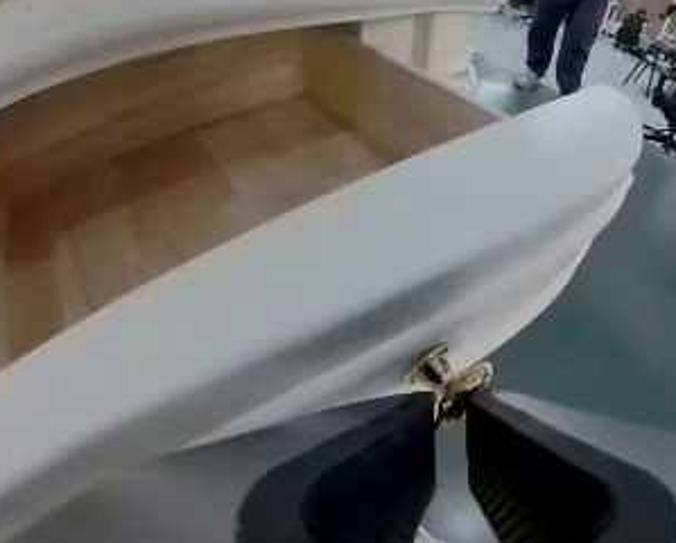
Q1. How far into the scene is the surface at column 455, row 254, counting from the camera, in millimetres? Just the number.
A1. 91

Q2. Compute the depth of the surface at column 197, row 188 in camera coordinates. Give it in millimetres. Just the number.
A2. 246

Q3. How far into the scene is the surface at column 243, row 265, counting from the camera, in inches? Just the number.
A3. 3.6

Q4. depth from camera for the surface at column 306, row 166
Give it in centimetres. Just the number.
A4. 25.8

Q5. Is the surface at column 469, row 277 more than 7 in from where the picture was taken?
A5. No.

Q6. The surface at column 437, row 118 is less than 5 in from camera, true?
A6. No.

